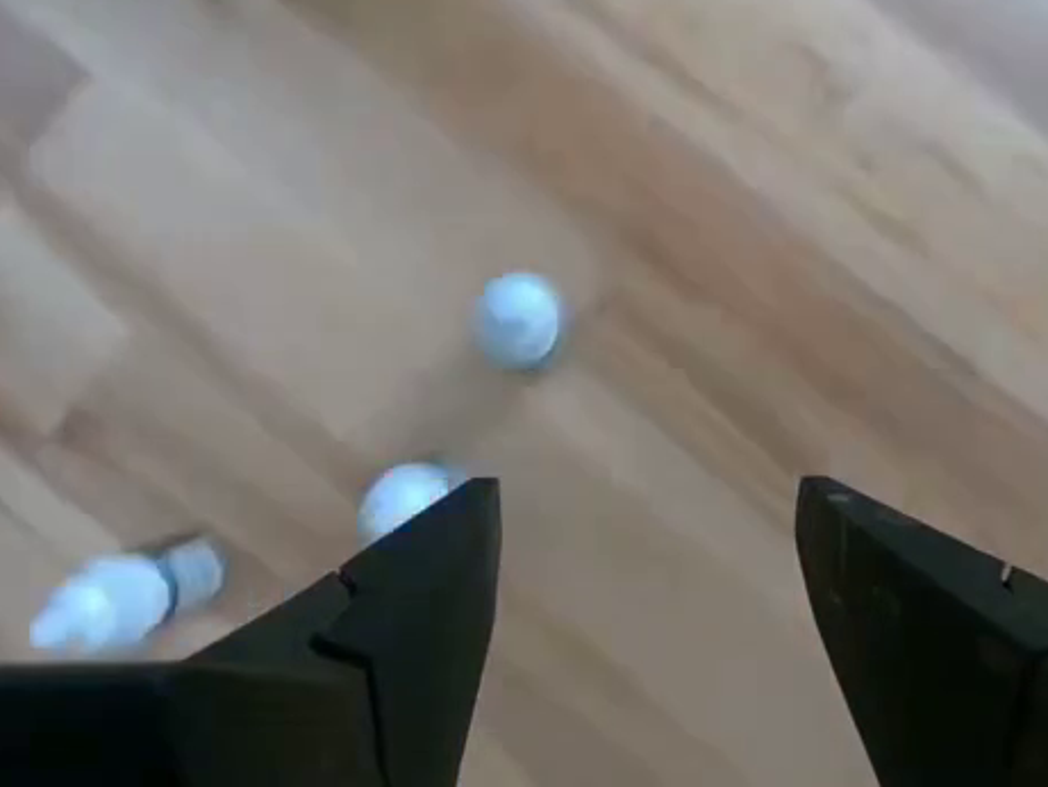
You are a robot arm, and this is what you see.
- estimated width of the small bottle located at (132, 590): 0.018 m.
